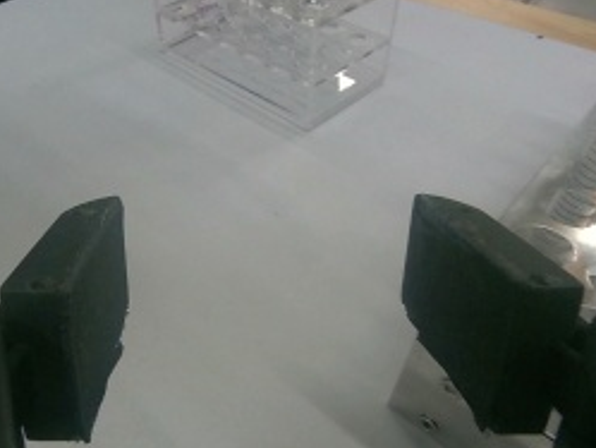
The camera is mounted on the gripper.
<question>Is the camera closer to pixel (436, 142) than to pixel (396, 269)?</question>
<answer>No.</answer>
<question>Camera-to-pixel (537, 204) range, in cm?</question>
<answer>19.0 centimeters.</answer>
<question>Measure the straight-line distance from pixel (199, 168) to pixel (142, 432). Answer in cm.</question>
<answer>16.0 centimeters.</answer>
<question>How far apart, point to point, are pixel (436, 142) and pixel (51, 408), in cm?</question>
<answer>30.2 centimeters.</answer>
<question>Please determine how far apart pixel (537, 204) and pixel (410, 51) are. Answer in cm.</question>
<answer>25.7 centimeters.</answer>
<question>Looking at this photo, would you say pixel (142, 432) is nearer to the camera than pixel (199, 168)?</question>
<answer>Yes.</answer>
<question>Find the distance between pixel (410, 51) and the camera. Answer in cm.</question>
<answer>41.4 centimeters.</answer>
